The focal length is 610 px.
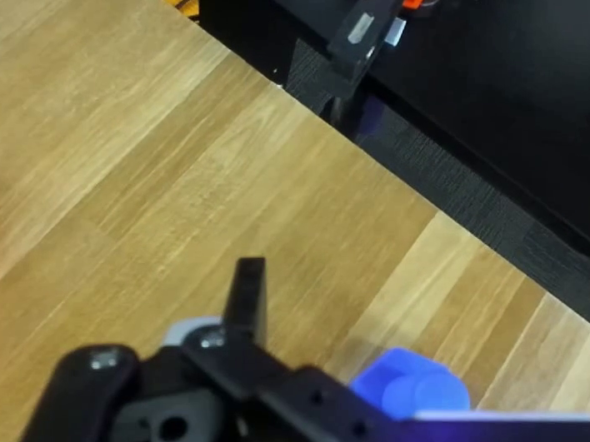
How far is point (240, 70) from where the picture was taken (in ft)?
1.063

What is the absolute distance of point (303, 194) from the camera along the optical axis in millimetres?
307

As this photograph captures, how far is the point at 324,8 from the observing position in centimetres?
33.2

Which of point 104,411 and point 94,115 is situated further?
point 94,115

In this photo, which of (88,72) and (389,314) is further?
(88,72)

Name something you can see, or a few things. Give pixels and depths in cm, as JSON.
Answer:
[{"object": "desk", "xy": [163, 154], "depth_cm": 30.5}]

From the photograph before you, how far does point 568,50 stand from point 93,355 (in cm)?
32.7

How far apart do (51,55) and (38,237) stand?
9.7 cm

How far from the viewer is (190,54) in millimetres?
323

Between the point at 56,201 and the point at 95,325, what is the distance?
6.2 centimetres

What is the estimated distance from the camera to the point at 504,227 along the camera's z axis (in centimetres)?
116.5

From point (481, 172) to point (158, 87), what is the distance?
0.576ft

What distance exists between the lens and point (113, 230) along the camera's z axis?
291mm

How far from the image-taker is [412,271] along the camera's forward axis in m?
0.301

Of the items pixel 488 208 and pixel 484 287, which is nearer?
pixel 484 287

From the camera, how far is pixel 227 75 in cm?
32.2

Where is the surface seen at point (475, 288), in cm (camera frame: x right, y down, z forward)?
(9.0, 3.4, 30.2)

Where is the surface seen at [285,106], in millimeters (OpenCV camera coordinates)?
(-5, -60, 321)
